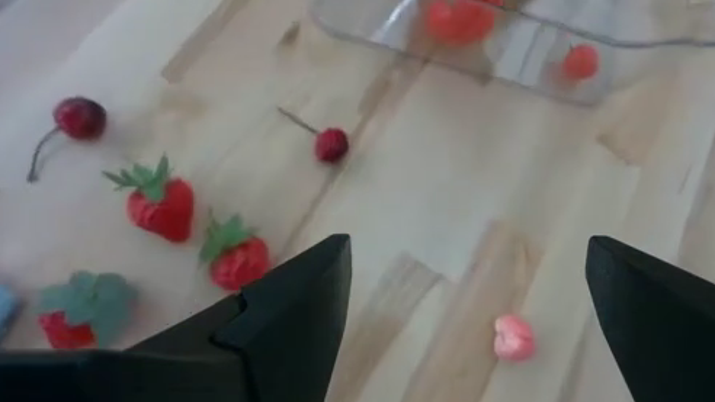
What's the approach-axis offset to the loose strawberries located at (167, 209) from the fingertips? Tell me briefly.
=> 11.9 cm or so.
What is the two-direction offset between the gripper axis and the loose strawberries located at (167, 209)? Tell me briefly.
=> Move the gripper 14.2 cm left and 4.3 cm down.
